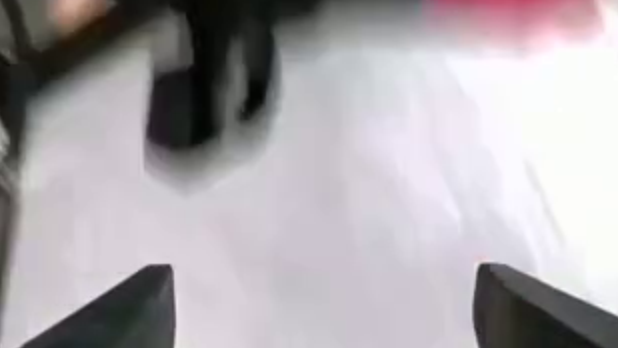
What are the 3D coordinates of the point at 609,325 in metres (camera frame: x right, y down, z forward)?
(0.037, 0.019, 0.082)

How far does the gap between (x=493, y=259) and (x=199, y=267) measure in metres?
0.207

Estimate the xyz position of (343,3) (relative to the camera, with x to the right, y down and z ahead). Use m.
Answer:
(0.009, -0.045, 0.172)

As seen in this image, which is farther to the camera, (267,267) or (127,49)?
(127,49)

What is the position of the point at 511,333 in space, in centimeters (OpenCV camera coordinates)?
(2.9, 2.3, 9.6)

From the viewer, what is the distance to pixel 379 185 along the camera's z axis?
1.359 ft

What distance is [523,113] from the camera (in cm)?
38.7

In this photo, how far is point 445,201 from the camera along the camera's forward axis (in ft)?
1.259

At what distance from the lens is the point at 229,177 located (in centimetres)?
49.0

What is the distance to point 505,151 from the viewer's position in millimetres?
380

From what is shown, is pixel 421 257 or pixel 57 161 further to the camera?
pixel 57 161

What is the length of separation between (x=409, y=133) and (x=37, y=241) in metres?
0.360

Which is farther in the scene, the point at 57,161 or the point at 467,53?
the point at 57,161

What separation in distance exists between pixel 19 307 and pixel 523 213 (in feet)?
1.386

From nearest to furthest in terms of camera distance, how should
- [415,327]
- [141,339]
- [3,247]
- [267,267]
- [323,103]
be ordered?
[141,339] → [415,327] → [267,267] → [323,103] → [3,247]

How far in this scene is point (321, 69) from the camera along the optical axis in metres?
0.495

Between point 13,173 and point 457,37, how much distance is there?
18.22 inches

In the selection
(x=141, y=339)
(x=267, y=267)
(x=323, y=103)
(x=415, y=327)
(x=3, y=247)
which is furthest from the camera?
(x=3, y=247)

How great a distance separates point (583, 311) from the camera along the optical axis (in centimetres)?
8.7

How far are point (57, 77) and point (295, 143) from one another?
34.2 cm

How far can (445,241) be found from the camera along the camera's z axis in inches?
14.62

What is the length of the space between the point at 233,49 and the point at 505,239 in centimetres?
22.4

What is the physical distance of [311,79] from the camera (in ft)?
1.624
